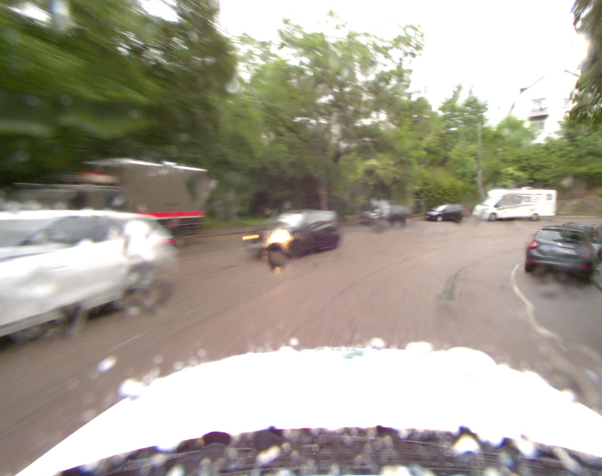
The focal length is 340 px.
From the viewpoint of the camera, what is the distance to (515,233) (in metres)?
20.9

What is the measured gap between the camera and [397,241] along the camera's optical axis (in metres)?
16.1

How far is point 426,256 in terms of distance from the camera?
12.0 metres

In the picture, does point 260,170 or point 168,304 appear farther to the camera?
point 260,170

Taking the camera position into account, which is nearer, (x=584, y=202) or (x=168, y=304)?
(x=168, y=304)

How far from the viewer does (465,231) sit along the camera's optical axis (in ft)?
71.1

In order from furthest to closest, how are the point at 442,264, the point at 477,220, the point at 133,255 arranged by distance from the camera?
the point at 477,220, the point at 442,264, the point at 133,255

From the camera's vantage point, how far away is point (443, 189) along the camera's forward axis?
32.0 m

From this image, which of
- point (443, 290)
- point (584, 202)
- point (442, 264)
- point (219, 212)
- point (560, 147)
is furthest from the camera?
point (560, 147)

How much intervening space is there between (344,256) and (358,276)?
9.99ft

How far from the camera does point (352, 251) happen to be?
483 inches

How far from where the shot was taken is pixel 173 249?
6.79 metres

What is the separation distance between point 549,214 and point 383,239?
21954 mm

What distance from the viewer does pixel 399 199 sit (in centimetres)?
3044

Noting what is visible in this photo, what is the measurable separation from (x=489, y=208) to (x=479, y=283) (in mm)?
24187

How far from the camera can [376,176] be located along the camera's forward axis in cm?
3134

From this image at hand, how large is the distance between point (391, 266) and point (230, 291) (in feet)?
16.2

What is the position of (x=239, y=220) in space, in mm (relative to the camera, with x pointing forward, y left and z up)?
(21804, 3678, 1086)

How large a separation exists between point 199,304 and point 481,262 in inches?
364

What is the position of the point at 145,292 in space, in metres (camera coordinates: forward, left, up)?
(6.06, 2.52, -0.88)

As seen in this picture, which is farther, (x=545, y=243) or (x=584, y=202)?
(x=584, y=202)

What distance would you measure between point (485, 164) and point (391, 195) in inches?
554

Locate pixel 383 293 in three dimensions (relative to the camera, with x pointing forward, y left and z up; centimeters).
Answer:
(661, -164, -107)
